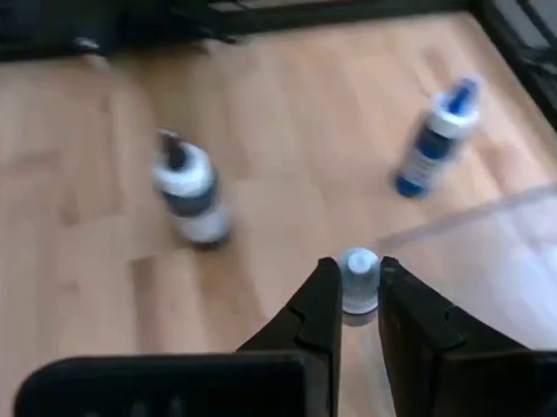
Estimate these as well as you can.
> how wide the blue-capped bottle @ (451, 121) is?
2.9 cm
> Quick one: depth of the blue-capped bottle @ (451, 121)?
24.4 cm
